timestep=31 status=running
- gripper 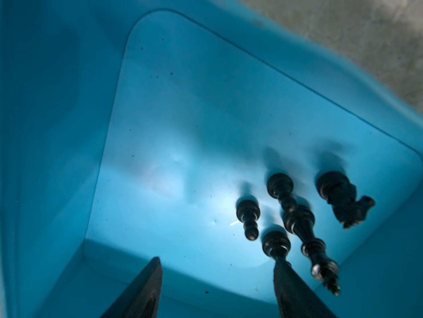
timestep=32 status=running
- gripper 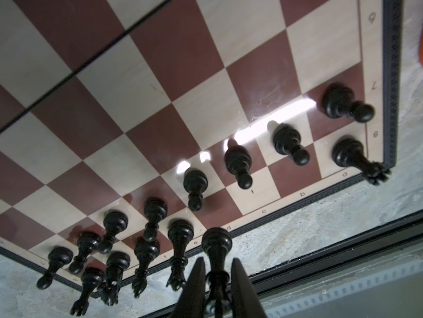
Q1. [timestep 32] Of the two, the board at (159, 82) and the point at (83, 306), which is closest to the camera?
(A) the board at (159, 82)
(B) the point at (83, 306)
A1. A

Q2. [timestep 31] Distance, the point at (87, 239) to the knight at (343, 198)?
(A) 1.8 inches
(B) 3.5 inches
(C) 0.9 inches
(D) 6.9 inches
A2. D

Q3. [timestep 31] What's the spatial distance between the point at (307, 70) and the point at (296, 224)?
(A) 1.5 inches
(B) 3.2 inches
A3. B

